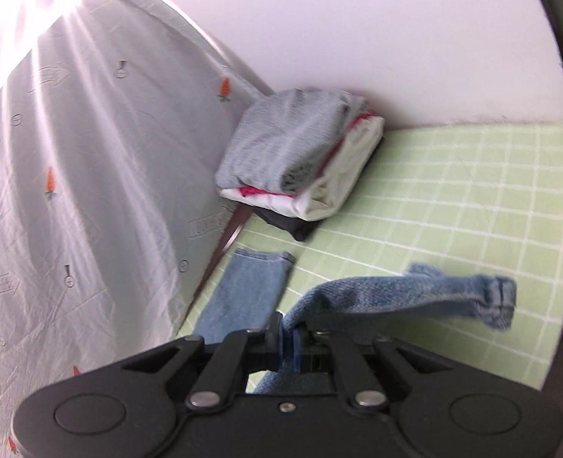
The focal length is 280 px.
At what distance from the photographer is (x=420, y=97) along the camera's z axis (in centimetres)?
40.8

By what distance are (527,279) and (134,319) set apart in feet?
2.468

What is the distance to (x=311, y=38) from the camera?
431mm

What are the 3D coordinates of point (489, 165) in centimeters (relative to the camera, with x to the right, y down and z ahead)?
(27.8, -9.0, 29.8)

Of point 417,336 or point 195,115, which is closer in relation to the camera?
point 417,336

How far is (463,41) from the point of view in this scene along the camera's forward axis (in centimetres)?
26.1

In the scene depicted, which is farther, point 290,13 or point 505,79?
point 290,13

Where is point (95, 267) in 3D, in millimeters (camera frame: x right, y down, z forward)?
(-423, 80, 536)

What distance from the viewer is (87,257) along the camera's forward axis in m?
0.525

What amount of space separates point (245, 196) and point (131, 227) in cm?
28.4

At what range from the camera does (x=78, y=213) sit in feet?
1.636

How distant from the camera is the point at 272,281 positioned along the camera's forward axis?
47.8 cm

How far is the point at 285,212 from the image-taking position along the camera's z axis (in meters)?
0.458

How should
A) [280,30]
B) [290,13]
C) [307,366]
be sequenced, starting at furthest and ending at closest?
[280,30], [290,13], [307,366]

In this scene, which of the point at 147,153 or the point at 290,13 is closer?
the point at 290,13

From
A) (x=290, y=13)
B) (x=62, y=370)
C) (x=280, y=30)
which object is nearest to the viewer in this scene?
(x=290, y=13)

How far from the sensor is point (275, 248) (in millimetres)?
556

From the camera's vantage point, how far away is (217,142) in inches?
25.65

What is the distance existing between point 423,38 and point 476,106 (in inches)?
5.41

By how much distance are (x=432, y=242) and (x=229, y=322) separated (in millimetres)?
370

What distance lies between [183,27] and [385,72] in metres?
0.467

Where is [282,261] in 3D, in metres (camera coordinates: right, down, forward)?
(0.001, 0.055, 0.485)

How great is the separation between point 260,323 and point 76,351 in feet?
1.726
